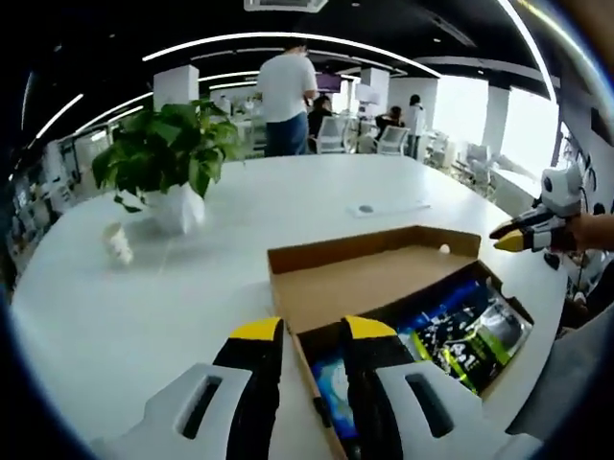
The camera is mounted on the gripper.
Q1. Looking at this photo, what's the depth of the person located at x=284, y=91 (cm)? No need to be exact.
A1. Around 116 centimetres.

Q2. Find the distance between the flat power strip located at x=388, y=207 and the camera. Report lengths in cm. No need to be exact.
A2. 55 centimetres from the camera.

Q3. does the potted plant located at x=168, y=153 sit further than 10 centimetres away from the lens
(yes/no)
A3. Yes

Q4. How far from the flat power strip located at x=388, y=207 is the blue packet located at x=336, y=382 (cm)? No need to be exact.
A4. roughly 48 centimetres

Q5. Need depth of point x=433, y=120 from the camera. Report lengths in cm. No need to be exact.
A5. 434 centimetres, roughly.

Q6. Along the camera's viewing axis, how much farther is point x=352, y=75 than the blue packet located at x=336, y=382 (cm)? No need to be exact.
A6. Roughly 519 centimetres.

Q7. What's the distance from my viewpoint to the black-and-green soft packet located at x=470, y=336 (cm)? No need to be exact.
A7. Estimated at 16 centimetres.

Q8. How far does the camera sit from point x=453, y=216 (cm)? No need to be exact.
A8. Estimated at 53 centimetres.

